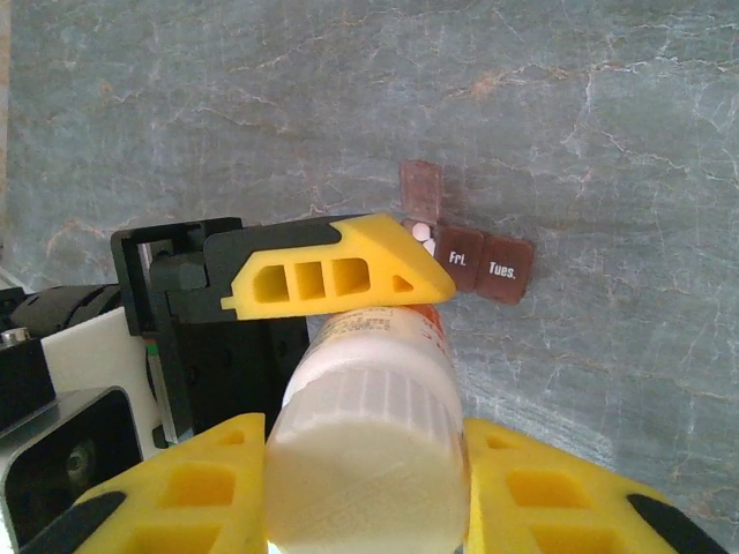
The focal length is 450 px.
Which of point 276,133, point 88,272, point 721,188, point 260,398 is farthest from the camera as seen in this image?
point 88,272

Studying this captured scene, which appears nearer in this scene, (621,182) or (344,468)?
(344,468)

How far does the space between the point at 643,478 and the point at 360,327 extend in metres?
0.26

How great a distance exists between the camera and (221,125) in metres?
0.38

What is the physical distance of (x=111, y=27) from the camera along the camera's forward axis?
16.76 inches

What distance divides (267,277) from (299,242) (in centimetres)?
1.5

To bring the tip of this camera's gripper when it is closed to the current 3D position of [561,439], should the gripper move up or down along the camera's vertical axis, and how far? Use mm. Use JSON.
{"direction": "down", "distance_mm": 73}

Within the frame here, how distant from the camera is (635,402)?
0.883ft

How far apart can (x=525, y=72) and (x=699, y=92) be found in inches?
3.56

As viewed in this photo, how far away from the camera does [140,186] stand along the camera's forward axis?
0.44 m

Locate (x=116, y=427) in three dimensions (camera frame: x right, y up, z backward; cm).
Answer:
(-6.4, -3.8, -11.1)

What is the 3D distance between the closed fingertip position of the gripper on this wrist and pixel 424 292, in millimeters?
46

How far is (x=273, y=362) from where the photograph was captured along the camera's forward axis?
17.4 centimetres

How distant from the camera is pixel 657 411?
0.868ft

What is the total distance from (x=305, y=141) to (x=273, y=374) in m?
0.22

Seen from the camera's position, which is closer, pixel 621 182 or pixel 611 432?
pixel 621 182

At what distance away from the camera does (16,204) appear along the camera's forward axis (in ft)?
1.80

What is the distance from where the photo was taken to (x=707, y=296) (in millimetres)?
245

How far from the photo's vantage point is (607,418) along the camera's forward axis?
0.28m

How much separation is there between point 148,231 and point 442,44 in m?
0.23

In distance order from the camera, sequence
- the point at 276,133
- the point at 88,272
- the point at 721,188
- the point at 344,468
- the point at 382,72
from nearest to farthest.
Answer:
the point at 344,468 → the point at 721,188 → the point at 382,72 → the point at 276,133 → the point at 88,272

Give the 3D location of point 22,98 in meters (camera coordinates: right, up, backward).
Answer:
(-0.401, 0.199, -0.510)

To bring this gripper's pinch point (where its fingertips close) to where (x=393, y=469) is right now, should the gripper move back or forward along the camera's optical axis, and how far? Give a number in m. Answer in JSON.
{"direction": "back", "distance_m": 0.018}

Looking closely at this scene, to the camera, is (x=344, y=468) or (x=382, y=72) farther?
(x=382, y=72)

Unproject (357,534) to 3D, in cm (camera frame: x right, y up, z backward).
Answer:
(-0.3, -4.6, -7.9)

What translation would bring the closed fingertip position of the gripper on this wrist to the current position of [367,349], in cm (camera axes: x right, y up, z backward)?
(-0.2, 1.9, -0.4)

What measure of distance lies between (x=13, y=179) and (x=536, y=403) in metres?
0.63
